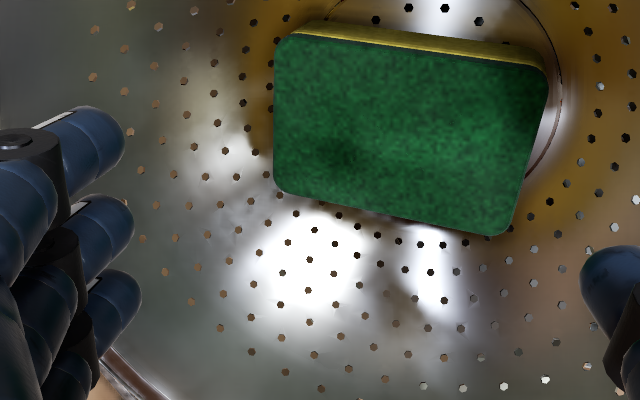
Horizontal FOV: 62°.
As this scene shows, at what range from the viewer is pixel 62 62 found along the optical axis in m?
0.168

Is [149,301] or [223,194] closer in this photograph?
[149,301]

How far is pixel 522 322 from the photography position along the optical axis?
216 mm

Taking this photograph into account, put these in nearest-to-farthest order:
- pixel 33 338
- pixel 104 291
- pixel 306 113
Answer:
pixel 33 338
pixel 104 291
pixel 306 113

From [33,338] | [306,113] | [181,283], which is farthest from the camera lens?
[181,283]

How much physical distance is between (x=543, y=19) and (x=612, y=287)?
0.112m

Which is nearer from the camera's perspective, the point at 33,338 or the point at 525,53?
the point at 33,338

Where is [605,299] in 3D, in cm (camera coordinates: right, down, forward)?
(6.4, 2.2, 11.9)

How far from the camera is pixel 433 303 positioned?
0.778 feet

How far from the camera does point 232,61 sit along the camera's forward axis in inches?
8.50

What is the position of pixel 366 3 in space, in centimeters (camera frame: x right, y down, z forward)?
(1.8, -7.6, 20.7)

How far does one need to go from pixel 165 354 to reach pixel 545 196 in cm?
16.5

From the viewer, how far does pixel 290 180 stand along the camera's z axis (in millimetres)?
217

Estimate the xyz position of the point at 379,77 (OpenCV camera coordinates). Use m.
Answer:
(0.021, -0.042, 0.185)

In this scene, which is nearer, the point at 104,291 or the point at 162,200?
the point at 104,291

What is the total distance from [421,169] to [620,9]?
8.0 centimetres

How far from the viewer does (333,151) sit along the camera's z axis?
204mm

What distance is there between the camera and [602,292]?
0.121 metres

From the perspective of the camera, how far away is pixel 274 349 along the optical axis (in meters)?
0.230

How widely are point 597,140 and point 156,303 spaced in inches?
7.08

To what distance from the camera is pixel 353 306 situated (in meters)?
0.243

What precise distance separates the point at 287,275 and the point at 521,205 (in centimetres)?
10.7

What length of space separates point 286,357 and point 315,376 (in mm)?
15
